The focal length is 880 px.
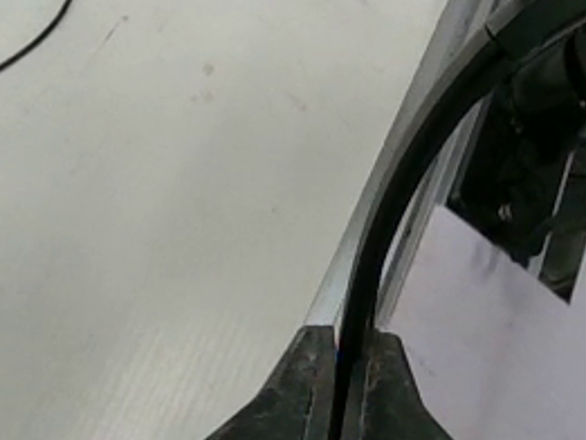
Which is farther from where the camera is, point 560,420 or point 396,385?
point 560,420

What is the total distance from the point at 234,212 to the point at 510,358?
7.34 inches

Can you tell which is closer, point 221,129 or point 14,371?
point 14,371

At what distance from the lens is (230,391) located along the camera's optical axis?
0.42 meters

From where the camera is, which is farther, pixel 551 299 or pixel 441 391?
pixel 551 299

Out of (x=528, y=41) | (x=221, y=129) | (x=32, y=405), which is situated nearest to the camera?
(x=528, y=41)

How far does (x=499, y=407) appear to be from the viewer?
1.611 ft

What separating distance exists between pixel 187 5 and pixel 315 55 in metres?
0.08

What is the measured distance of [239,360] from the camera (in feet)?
1.40

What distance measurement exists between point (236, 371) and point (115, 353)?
0.06 m

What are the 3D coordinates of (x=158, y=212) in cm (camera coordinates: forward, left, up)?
(43.2, 6.3, 0.3)

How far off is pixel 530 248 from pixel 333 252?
0.470 ft

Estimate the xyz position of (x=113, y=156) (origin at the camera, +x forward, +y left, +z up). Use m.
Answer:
(0.431, 0.084, 0.030)

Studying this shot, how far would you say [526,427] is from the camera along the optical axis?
19.54 inches

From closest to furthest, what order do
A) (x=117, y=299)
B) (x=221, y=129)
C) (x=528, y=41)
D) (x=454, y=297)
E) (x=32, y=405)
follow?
1. (x=528, y=41)
2. (x=32, y=405)
3. (x=117, y=299)
4. (x=221, y=129)
5. (x=454, y=297)

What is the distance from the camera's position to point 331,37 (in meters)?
0.52

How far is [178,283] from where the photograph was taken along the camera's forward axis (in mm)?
426

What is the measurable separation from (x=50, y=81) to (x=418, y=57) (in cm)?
22.8

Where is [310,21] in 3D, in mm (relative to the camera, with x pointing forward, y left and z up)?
(515, -12, 114)

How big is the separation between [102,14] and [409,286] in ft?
0.70

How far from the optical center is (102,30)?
0.45m

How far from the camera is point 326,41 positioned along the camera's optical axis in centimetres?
51.5

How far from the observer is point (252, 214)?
0.46 metres
